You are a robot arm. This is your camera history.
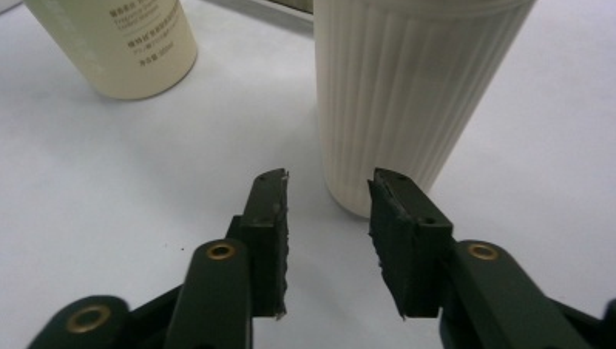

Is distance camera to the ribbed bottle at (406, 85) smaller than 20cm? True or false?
true
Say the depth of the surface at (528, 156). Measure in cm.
18.4cm
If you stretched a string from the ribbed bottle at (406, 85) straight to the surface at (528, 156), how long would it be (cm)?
13.0cm
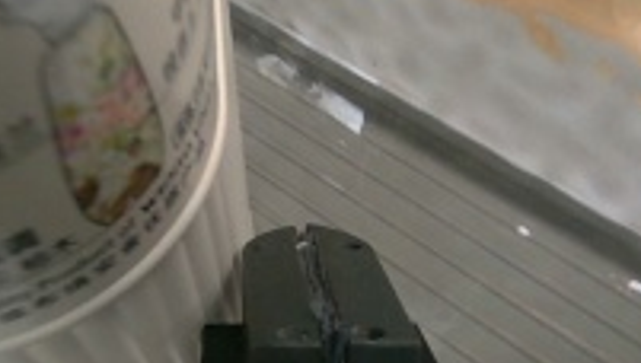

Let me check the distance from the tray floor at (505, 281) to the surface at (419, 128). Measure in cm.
5.5cm
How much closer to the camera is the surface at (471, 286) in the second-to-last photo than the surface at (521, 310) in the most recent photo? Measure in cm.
12.7cm
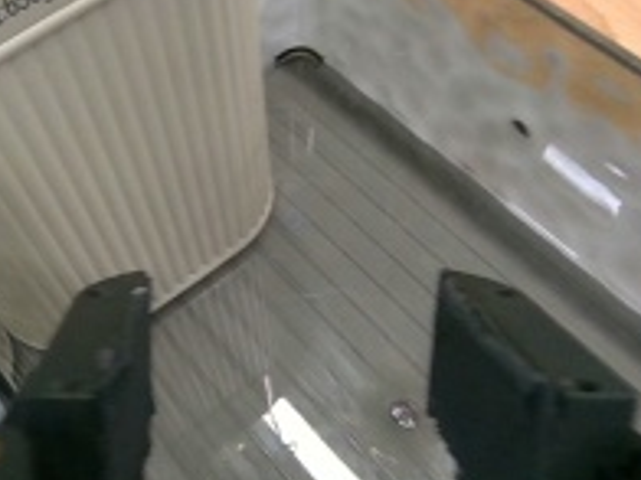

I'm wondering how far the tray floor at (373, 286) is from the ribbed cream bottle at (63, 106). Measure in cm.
11.7cm
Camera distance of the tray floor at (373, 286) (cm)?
22.4cm
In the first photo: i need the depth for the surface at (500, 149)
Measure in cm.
18.7cm
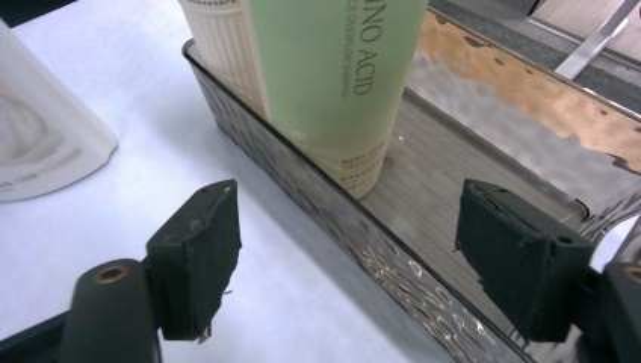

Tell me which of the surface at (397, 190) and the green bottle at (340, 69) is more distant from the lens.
the surface at (397, 190)
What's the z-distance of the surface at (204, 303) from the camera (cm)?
7.3cm
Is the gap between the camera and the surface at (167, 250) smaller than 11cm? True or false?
true
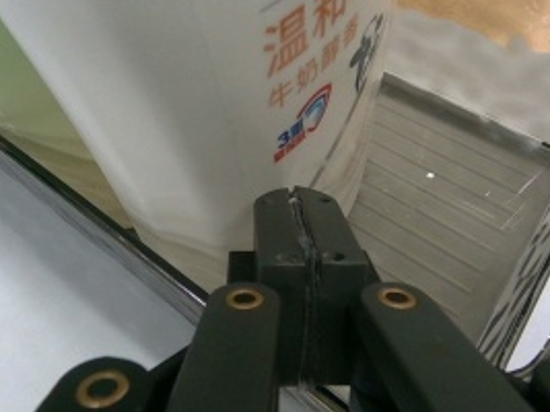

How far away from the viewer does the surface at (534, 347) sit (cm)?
16.1cm
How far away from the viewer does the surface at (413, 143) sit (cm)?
20.2cm
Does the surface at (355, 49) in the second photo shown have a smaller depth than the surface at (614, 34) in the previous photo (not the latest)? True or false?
true
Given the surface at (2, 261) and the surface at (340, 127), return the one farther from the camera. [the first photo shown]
the surface at (2, 261)
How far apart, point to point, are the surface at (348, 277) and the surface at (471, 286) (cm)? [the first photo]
9.8cm
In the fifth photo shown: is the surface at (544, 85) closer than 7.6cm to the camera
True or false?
false
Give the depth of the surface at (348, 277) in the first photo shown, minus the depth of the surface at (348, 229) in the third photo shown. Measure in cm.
-7.8cm
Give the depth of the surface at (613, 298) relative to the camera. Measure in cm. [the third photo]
22.2cm
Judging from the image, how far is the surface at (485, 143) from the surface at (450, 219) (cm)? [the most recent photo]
4.2cm
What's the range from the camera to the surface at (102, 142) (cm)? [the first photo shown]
20.4cm
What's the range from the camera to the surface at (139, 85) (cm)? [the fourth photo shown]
30.2cm
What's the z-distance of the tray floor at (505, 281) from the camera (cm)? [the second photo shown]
19.3cm
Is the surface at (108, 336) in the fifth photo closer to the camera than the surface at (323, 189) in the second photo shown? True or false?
true
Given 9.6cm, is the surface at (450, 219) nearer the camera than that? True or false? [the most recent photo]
false
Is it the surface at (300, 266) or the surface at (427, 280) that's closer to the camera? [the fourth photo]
the surface at (427, 280)
